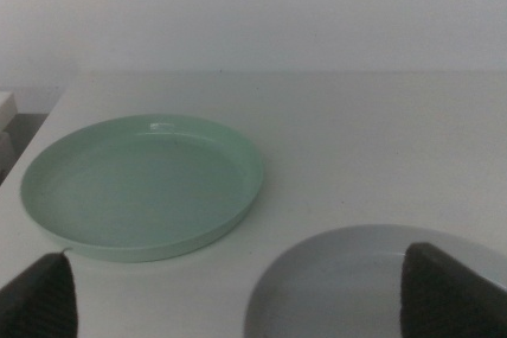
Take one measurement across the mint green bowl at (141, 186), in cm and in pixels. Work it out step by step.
Real span ≈ 18.4 cm
Edge pixels: (21, 188), (258, 188)
Span in pixels = 258 − 21 = 237 px
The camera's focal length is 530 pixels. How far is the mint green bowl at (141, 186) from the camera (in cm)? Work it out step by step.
Distance = focal length × real span ÷ span in pixels = 530 × 18.4 ÷ 237 = 41.1 cm
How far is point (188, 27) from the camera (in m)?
0.610
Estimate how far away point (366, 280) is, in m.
0.345
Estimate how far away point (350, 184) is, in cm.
43.6
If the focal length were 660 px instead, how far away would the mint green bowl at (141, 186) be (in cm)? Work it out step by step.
Distance = focal length × real span ÷ span in pixels = 660 × 18.4 ÷ 237 = 51.2 cm
